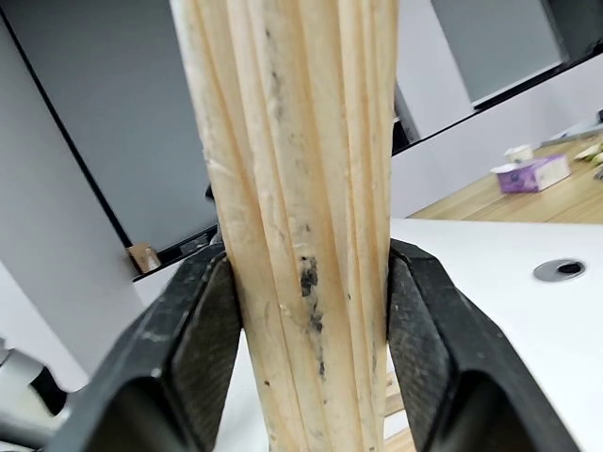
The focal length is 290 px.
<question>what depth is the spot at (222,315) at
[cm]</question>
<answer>Roughly 7.1 cm.</answer>
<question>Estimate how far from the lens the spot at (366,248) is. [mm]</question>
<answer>71 mm from the camera.</answer>
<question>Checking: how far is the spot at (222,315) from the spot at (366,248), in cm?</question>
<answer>Estimated: 4.0 cm.</answer>
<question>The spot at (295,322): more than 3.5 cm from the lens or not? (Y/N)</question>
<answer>Y</answer>
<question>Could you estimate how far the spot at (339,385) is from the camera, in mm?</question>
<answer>Approximately 82 mm.</answer>
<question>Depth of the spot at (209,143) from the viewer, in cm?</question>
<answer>The spot at (209,143) sits about 6.7 cm away.</answer>
